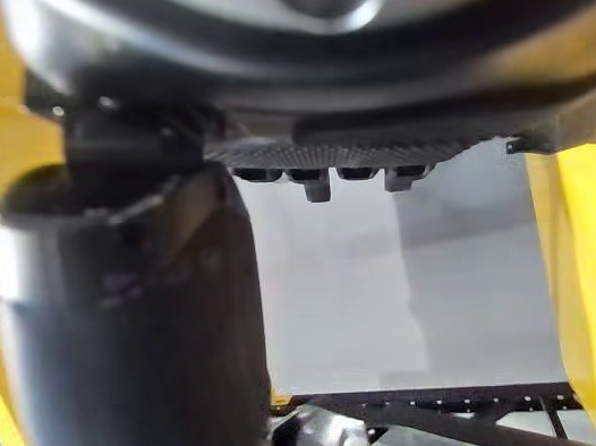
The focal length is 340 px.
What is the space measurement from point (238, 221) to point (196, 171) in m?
0.014

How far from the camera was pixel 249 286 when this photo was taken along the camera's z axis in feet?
0.246

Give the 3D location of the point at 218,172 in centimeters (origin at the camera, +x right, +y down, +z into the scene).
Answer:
(-1.5, -0.9, 6.7)

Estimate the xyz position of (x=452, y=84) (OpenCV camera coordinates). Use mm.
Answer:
(26, -23, 58)

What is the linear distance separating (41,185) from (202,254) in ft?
0.086

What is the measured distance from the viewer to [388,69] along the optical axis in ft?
0.185

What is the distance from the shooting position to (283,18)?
0.168 feet

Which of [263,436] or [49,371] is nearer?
[49,371]

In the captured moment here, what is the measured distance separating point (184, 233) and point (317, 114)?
0.103 feet

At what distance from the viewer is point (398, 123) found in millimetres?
65

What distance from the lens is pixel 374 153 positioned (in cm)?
7.9

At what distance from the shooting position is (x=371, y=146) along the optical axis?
2.96 inches

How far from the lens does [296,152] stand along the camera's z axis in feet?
0.248

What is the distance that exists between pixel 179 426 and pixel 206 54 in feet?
0.204

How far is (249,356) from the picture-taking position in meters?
0.075

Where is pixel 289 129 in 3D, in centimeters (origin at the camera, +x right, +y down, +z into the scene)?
(-0.1, -1.7, 6.6)

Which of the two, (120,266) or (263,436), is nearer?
(120,266)

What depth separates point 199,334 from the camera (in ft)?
0.207

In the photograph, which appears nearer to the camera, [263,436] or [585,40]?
[585,40]

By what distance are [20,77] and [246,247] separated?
24.2 centimetres
